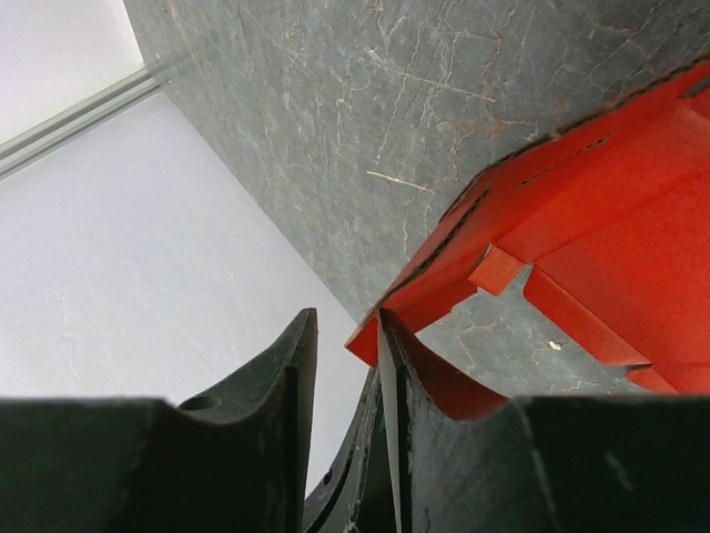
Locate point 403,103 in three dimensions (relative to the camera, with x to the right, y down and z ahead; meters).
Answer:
(0.028, -0.092, 0.244)

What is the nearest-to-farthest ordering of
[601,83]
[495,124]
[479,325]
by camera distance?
[601,83], [495,124], [479,325]

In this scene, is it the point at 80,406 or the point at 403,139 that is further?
the point at 403,139

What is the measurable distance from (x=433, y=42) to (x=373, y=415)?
0.585ft

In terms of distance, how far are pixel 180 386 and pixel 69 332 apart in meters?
0.18

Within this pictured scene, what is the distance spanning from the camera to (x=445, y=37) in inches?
7.60

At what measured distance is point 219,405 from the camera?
0.235 feet

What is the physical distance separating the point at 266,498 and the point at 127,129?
765 millimetres

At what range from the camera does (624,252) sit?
18.2 cm

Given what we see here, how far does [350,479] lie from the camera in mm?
212

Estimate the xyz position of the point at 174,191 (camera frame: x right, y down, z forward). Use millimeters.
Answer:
(-287, -122, 696)

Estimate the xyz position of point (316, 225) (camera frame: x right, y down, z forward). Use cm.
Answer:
(-4.2, -4.8, 50.7)

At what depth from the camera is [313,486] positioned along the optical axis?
67.2cm

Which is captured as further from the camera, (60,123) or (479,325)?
(60,123)

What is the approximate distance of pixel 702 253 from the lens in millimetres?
159

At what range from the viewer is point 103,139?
0.68 m

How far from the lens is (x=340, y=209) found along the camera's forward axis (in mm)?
419

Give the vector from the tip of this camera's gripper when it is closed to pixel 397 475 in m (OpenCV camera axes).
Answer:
(0.012, 0.028, -0.054)

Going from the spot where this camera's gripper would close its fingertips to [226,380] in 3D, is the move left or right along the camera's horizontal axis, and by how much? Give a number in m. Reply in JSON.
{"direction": "left", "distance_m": 0.024}

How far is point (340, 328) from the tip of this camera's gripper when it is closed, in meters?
0.58

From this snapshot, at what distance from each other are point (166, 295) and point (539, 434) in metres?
0.70

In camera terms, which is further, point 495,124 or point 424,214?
point 424,214

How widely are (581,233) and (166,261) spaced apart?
62.9 centimetres

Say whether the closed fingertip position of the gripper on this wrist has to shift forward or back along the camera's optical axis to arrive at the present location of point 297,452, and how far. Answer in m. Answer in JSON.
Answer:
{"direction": "back", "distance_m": 0.057}

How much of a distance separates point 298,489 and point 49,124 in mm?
754

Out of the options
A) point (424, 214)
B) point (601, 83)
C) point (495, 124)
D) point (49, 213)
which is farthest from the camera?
point (49, 213)

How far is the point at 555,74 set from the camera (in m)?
0.17
